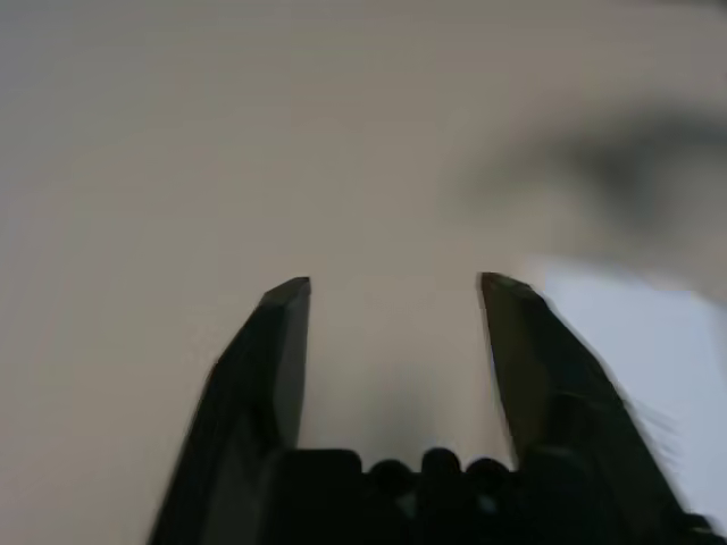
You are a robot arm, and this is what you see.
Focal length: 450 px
Which sits closer to the camera, pixel x=160, y=410 or pixel x=621, y=284, in this frame? Answer: pixel x=160, y=410
Could you estimate how far pixel x=478, y=315 is from the camera (cm)? Just the number. Answer: 24.1
Figure out whether pixel x=521, y=523 or pixel x=182, y=211 is nearer the camera. Answer: pixel x=521, y=523
Tell me the distance between pixel x=621, y=284 and pixel x=709, y=327. (in cm) Just the number. Answer: 4.6
Is pixel x=709, y=327 or pixel x=598, y=240 the nearer one? Answer: pixel x=709, y=327
